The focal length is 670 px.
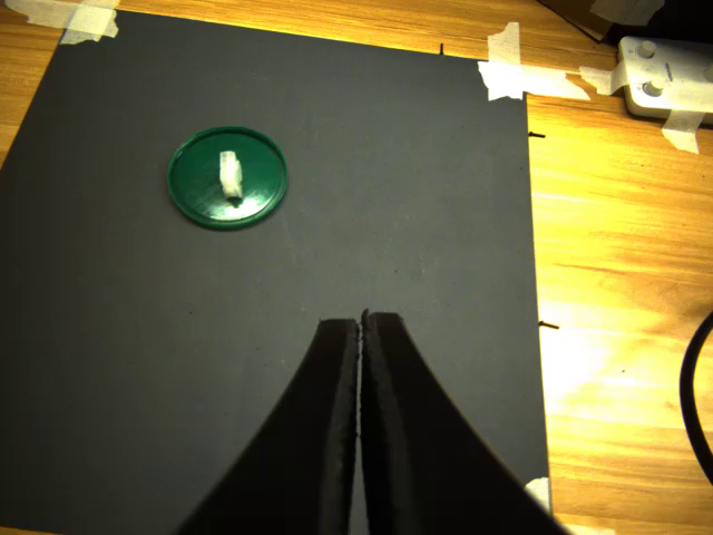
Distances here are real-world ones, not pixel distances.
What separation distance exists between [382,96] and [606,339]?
0.20 m

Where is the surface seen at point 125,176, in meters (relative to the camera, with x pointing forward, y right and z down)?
(0.395, -0.134, -0.053)

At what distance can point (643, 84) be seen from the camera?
44.5cm

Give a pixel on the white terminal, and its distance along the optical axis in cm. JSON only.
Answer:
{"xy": [228, 176], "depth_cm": 37.5}

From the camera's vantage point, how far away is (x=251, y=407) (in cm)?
35.3

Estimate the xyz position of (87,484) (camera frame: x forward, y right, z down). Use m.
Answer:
(0.333, -0.131, 0.106)

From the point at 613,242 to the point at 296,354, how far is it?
0.663ft

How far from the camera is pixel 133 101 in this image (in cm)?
41.4

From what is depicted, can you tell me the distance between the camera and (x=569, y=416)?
0.37 metres

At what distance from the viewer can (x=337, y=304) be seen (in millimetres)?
377

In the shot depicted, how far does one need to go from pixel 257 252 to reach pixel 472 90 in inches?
7.05

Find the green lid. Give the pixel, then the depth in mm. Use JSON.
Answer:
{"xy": [259, 178], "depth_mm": 401}

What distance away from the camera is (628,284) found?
0.40m

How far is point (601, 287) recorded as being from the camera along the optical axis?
39.8 centimetres

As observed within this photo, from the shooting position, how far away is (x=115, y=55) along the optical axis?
0.43 meters

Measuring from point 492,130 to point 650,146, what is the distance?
103 mm
